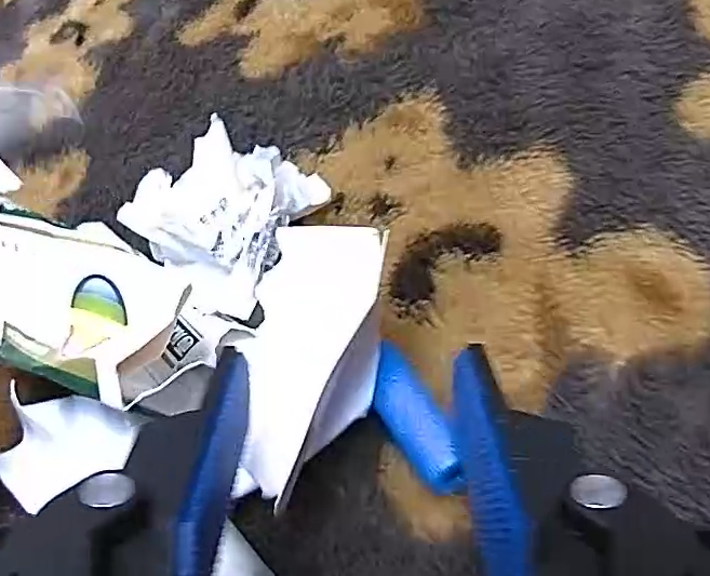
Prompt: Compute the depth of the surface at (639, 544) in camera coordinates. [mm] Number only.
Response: 70

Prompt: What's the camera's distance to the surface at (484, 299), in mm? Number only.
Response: 160

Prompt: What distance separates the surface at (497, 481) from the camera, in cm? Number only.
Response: 8.8

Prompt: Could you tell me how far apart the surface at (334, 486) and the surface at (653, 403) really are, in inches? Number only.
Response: 2.8

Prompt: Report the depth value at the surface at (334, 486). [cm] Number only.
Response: 14.6

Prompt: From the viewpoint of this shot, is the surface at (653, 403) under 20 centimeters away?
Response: Yes.

